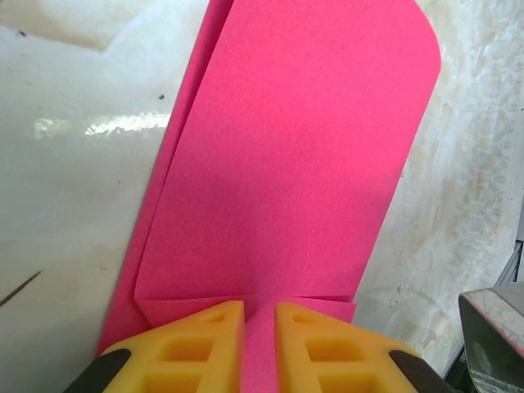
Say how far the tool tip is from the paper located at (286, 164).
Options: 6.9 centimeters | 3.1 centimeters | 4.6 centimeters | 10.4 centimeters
4.6 centimeters
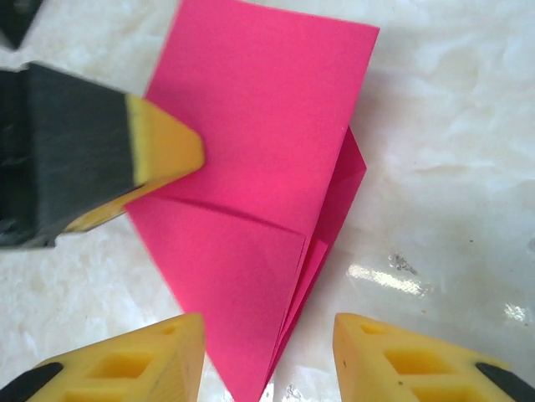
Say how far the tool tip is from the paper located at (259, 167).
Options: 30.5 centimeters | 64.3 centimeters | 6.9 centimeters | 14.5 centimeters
6.9 centimeters
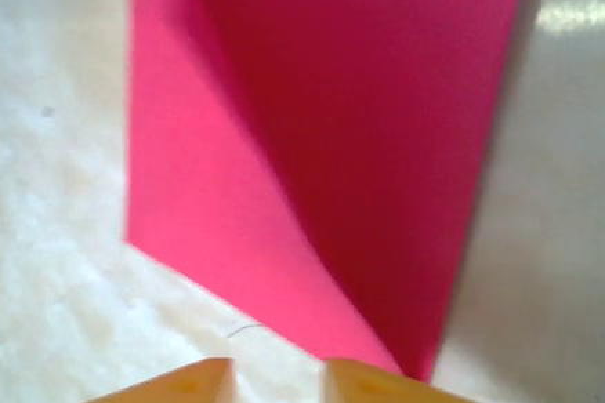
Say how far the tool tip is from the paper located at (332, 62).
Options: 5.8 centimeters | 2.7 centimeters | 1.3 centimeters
5.8 centimeters
